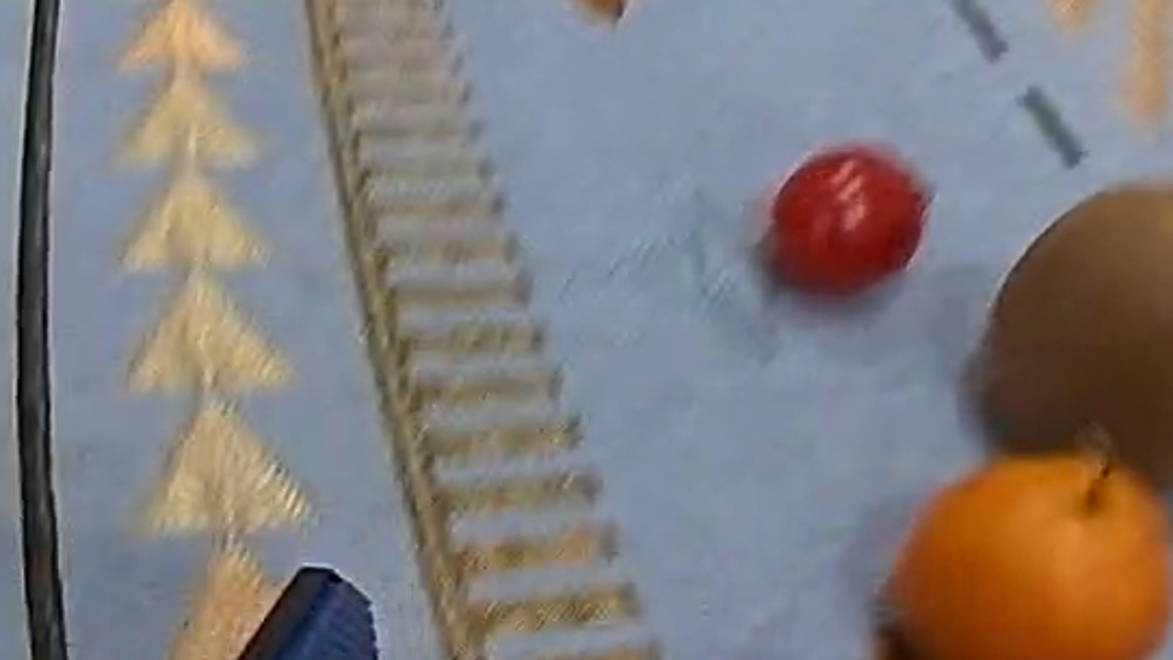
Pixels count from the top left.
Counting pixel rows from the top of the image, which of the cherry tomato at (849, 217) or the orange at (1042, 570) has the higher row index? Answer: The orange.
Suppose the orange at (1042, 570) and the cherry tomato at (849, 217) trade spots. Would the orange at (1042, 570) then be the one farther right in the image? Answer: No.
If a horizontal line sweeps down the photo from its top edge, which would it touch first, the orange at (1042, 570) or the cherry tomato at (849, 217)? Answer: The cherry tomato.
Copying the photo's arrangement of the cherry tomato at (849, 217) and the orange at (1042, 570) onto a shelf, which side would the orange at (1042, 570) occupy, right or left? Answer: Right.
